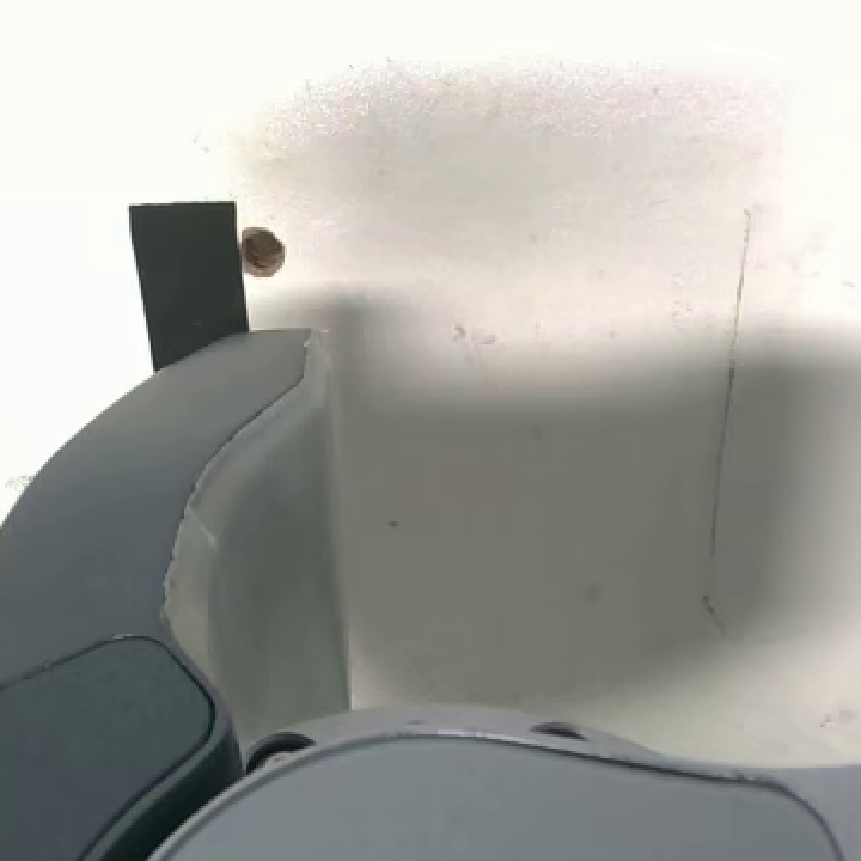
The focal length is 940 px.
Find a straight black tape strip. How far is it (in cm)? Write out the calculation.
Position in the image: (185, 281)
Edge pixels: (140, 287), (243, 276)
Span in pixels = sqrt((243 - 140)**2 + (287 - 276)**2) = 104 px
Actual span ~ 2.0 cm
Depth = focal length * actual span / span in pixels = 940 * 2.0 / 104 = 18.1 cm
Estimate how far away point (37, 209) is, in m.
0.174
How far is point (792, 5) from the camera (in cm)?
14.8
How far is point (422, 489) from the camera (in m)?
0.194
